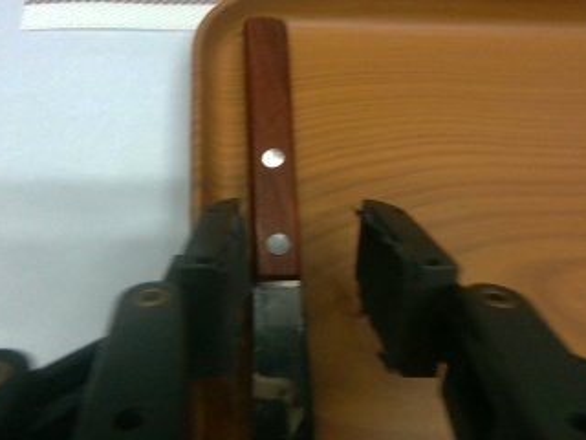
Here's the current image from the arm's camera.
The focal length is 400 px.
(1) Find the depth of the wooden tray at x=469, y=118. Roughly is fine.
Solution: 150 millimeters
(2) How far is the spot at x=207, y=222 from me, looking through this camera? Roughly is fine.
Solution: 87 millimeters
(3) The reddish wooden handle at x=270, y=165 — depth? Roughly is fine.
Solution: 121 millimeters
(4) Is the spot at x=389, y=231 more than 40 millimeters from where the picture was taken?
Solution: yep
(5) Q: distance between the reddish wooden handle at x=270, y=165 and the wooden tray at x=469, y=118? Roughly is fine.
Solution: 80 millimeters
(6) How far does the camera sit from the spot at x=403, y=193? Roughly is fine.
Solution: 133 millimeters
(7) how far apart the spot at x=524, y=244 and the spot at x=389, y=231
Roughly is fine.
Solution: 71 millimeters
